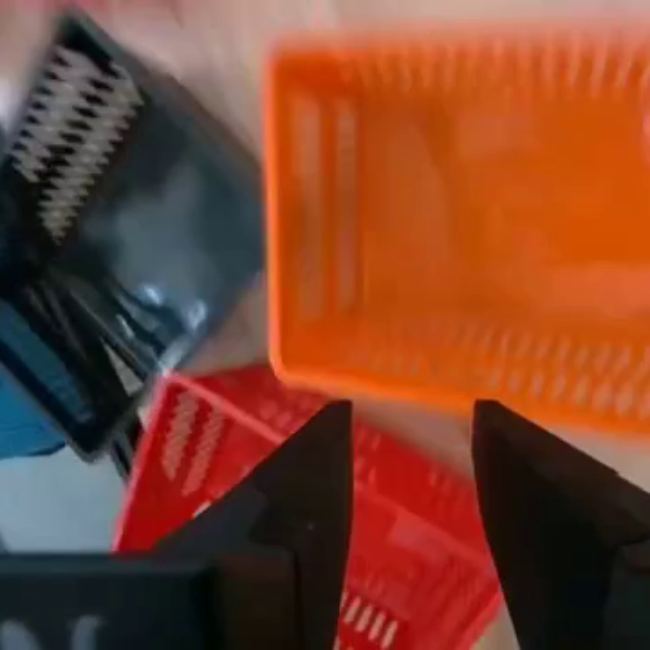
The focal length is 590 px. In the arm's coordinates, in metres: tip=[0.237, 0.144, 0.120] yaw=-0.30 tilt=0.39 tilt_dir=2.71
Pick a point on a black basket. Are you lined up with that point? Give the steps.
Black basket: at (107, 273)
Where the gripper would land: (523, 283)
Offset right in the image ≈ -0.195 m
Offset up in the image ≈ -0.011 m
Image right, in the arm's axes = (cos(yaw), sin(yaw)) = (cos(-0.30), sin(-0.30)) = (0.955, -0.296)
Image up, in the arm's axes = (-sin(yaw), cos(yaw)) = (0.296, 0.955)
Move = offset right × image right + offset up × image up = -0.195 × (0.955, -0.296) + (-0.011) × (0.296, 0.955) = (-0.189, 0.047) m
New position = tip + move = (0.237, 0.144) + (-0.189, 0.047) = (0.048, 0.191) m
Length of the move = √((-0.189)² + 0.047²) = 0.195 m
Lined up (within 0.02 m)? 0.195 ≥ 0.02, so no
